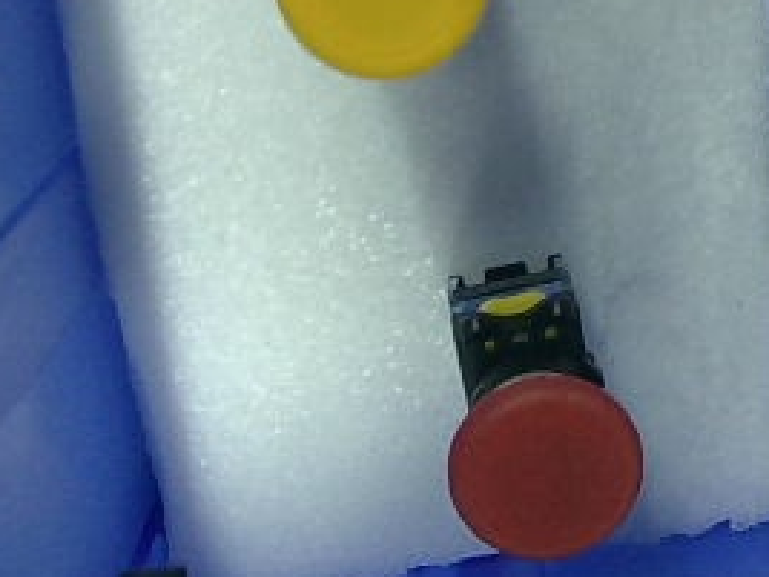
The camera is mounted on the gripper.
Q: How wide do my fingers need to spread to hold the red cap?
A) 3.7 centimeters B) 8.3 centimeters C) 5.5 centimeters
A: A)
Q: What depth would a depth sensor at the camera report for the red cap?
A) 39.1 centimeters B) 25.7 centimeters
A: B)
